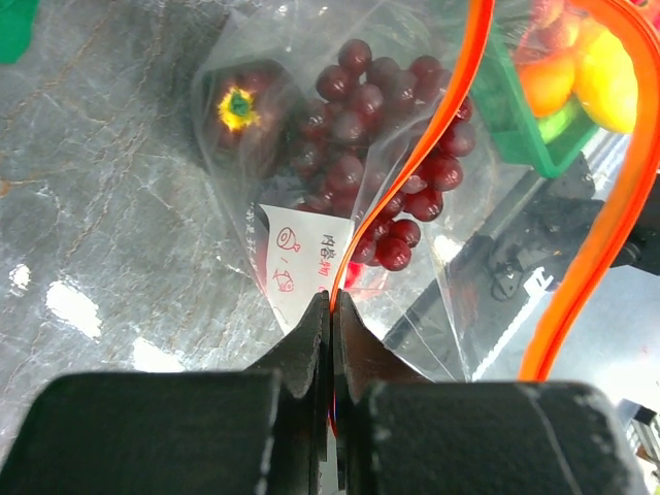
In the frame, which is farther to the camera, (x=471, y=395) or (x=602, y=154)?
(x=602, y=154)

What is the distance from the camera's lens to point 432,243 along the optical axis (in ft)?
1.356

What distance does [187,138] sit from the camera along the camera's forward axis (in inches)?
11.30

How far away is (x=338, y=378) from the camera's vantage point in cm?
7.6

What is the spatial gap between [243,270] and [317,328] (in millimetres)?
227

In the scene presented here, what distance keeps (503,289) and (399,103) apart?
1.088ft

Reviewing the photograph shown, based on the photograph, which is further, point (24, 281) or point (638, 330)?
point (638, 330)

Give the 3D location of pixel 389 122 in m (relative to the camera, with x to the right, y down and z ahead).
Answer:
(0.028, -0.068, 0.215)

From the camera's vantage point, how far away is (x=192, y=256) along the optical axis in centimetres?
30.2

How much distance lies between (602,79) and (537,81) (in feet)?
0.210

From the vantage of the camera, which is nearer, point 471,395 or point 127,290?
point 471,395

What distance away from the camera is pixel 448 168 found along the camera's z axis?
0.698 ft

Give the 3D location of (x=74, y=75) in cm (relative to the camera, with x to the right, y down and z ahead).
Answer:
(-16.3, -10.8, 25.0)

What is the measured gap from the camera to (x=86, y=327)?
275mm

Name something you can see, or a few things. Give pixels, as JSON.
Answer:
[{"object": "dark maroon round fruit", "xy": [242, 112]}]

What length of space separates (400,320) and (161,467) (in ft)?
1.287

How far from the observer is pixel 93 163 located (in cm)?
26.2

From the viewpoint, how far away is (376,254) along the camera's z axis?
0.733 ft
